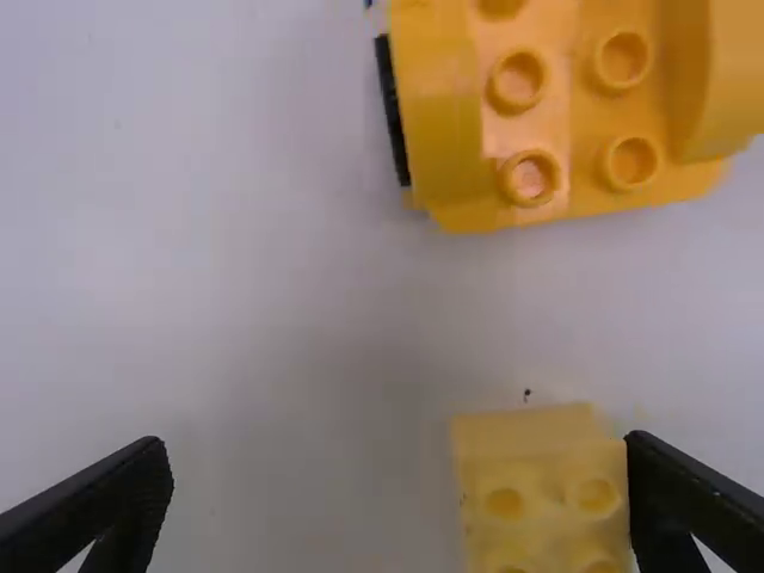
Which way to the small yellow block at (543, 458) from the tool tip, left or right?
right

